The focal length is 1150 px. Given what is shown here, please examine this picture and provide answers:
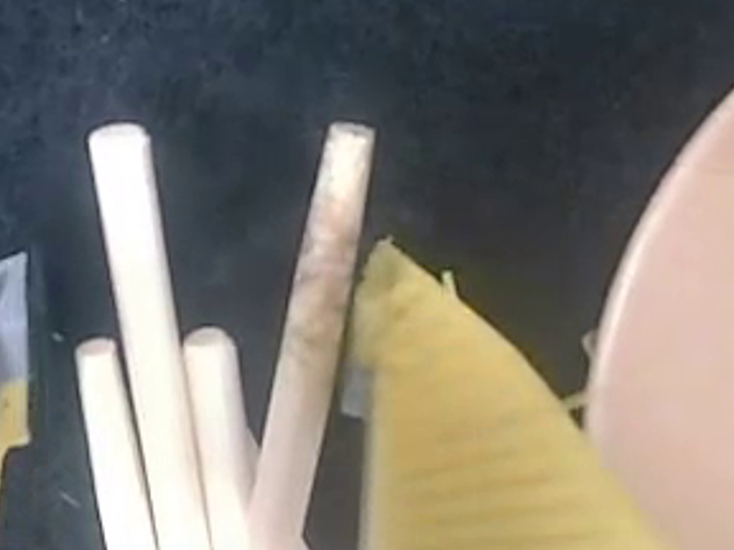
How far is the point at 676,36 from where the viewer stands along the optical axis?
130 mm

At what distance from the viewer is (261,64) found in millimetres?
121

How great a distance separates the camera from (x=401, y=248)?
5.24 inches

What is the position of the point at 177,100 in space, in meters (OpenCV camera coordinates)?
(-0.020, -0.019, 0.121)

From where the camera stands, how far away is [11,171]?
120 mm

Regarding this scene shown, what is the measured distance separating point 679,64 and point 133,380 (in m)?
0.069

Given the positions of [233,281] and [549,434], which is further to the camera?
[233,281]

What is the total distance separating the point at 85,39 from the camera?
11.6 cm

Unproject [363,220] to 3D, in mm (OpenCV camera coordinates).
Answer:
(0, -6, 131)

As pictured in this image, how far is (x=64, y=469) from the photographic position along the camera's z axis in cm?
13.5

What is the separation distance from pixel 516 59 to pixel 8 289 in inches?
2.34

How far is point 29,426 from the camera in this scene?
0.132 m

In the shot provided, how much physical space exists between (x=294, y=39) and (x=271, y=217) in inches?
0.80

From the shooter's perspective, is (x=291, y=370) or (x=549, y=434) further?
(x=291, y=370)

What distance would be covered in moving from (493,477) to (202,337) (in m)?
0.042

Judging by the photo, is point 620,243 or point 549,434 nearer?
point 549,434

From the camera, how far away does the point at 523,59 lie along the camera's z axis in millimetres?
127

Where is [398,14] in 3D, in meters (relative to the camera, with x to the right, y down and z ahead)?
(0.004, -0.028, 0.122)

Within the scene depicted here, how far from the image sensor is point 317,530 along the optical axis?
14.5 centimetres

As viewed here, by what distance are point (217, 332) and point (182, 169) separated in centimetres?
1.9

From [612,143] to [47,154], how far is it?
0.063 metres
